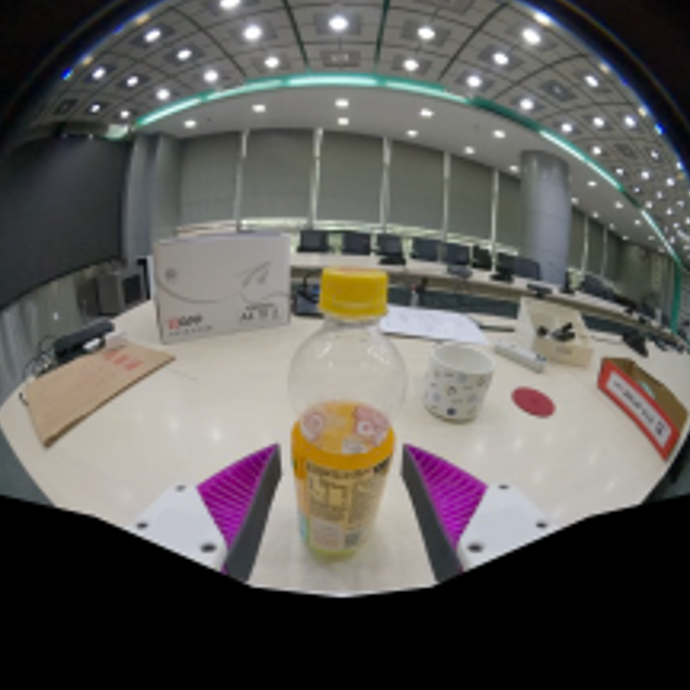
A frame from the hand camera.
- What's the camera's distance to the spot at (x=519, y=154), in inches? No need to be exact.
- About 135 in.
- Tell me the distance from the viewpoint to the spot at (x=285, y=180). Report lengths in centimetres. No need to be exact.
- About 446 cm.
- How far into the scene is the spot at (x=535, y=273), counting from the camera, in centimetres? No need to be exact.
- About 302 cm.
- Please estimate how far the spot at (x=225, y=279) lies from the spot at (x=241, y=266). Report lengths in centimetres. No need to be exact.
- About 4 cm.
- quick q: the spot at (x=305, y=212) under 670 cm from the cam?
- Yes.
